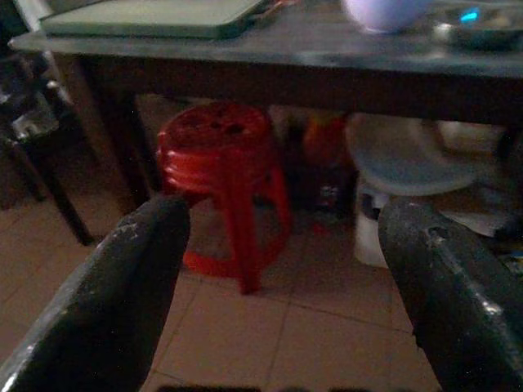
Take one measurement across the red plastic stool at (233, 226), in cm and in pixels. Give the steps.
Real size ~ 55.4 cm
Endpoints: (205, 105), (249, 293)
Apparent size = sqrt((249 - 205)**2 + (293 - 105)**2) = 193 px
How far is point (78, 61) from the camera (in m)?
0.589
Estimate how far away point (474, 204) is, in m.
0.890
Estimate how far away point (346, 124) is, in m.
1.023
